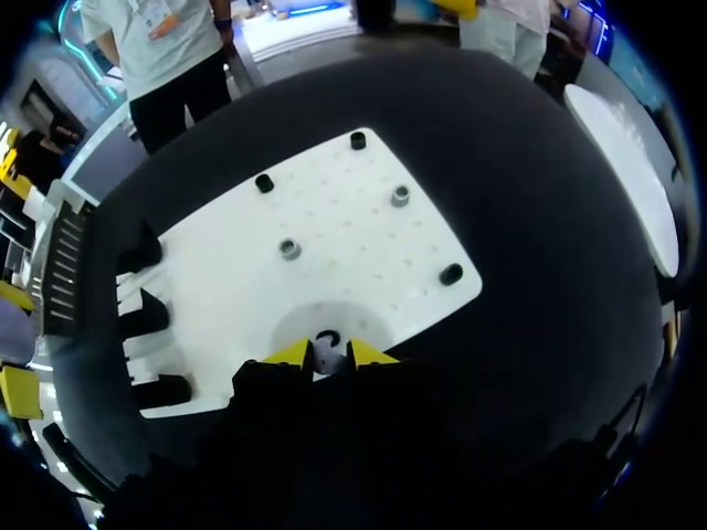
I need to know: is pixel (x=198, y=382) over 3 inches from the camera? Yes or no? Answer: Yes.
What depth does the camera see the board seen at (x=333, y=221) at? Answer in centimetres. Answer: About 15.1 centimetres.
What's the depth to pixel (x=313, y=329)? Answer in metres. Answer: About 0.131 metres.
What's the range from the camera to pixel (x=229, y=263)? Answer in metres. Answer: About 0.153 metres.
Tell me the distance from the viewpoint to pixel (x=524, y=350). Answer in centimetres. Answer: About 10.9 centimetres.
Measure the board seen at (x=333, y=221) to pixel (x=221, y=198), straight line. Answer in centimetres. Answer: About 10.1 centimetres.
